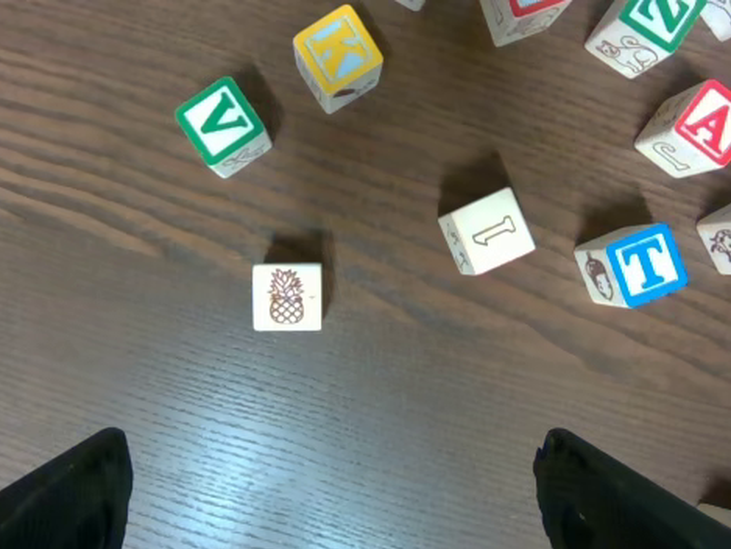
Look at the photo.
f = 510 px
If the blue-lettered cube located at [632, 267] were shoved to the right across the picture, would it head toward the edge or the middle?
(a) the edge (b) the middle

(a) the edge

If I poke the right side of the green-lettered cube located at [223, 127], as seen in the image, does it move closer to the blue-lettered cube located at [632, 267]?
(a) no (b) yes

(a) no

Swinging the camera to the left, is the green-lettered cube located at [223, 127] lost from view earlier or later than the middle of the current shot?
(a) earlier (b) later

(b) later

